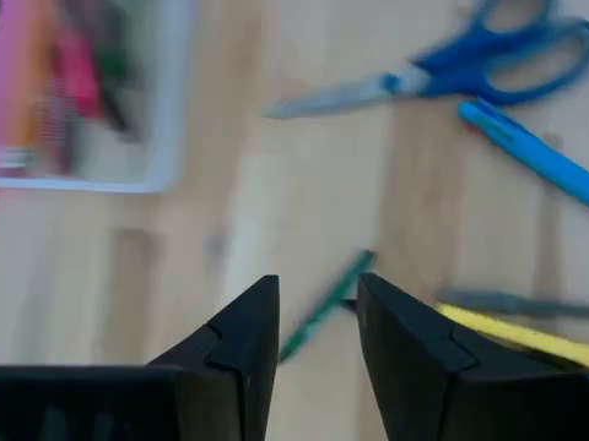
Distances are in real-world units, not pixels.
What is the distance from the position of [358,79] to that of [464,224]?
0.110 meters

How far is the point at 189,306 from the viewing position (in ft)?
0.800

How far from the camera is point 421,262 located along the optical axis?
0.765 ft

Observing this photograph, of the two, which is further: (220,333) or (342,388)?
(342,388)

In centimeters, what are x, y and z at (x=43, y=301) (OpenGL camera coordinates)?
(-16.5, -5.4, -25.4)

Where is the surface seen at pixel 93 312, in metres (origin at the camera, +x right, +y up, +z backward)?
(-0.129, -0.059, -0.249)

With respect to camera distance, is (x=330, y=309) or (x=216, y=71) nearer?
(x=330, y=309)

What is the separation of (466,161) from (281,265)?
12.6 cm

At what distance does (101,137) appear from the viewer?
0.848ft

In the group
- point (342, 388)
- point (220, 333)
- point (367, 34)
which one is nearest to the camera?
point (220, 333)

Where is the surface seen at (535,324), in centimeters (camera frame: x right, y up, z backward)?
(13.4, -5.8, -22.2)

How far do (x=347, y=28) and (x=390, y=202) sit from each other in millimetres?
116

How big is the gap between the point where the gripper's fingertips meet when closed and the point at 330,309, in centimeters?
13.0

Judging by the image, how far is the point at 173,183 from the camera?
0.834ft

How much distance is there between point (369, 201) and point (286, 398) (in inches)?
4.99

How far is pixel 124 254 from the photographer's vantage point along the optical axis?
0.252m

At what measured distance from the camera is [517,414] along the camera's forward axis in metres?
0.044

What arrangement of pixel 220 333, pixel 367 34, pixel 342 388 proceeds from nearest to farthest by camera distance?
pixel 220 333, pixel 342 388, pixel 367 34

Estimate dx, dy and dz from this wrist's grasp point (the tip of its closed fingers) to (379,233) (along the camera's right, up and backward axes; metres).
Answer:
(0.043, 0.012, -0.128)

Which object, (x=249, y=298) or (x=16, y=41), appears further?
(x=16, y=41)

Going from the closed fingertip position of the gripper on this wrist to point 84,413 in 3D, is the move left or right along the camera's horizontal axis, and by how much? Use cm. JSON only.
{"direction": "left", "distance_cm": 2.6}

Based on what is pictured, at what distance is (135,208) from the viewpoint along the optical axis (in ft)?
0.836

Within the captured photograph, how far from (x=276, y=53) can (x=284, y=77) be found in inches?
0.70

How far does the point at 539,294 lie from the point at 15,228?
0.331 meters

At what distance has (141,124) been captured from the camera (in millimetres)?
257

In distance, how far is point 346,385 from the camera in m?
0.229

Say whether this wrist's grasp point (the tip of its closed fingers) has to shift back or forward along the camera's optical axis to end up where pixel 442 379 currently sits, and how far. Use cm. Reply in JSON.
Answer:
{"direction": "back", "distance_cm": 5.0}
